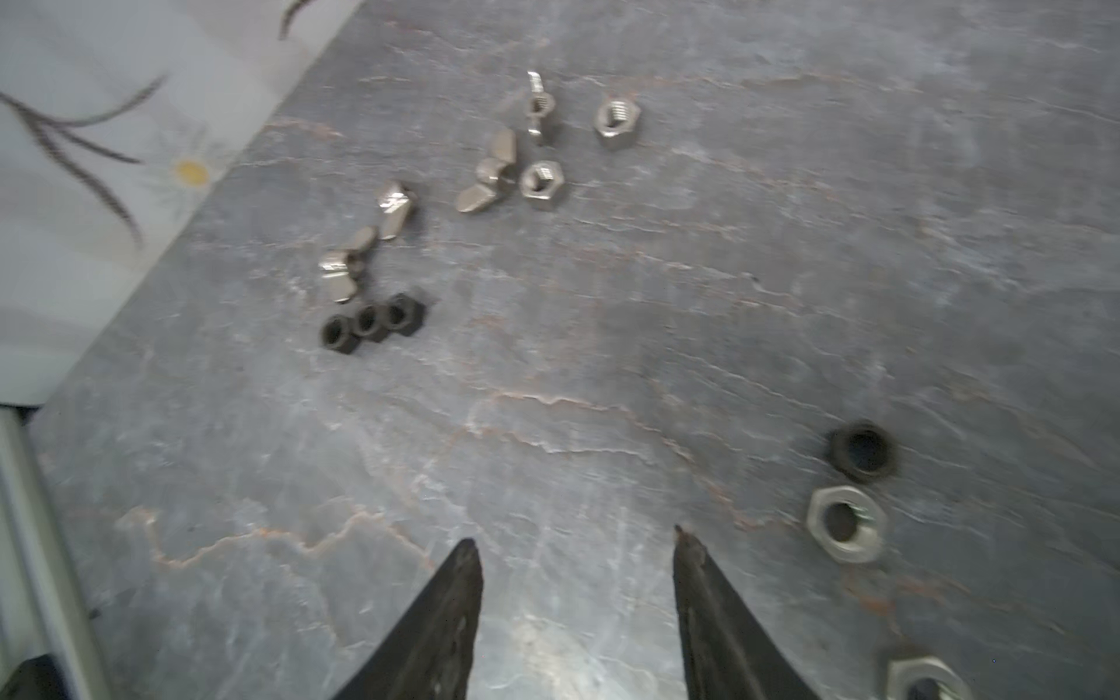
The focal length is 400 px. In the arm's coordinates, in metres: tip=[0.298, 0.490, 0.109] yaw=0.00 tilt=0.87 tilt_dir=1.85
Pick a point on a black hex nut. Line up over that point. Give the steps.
Black hex nut: pixel (406, 310)
Spot straight below the gripper: (633, 531)
Error right in the picture ≈ -0.126 m
Error up in the picture ≈ 0.111 m
Picture right, in the arm's axes = (cos(yaw), sin(yaw)) = (cos(0.00), sin(0.00)) = (1.000, 0.000)
Picture up, in the arm's axes = (-sin(yaw), cos(yaw)) = (0.000, 1.000)
Move = error right × picture right + error up × picture up = -0.126 × (1.000, 0.000) + 0.111 × (0.000, 1.000) = (-0.126, 0.111) m
New position = tip + move = (0.298, 0.490) + (-0.126, 0.111) = (0.172, 0.601) m
Length of the move = √((-0.126)² + 0.111²) = 0.168 m
Already lined up (within 0.02 m)? 0.168 ≥ 0.02, so no
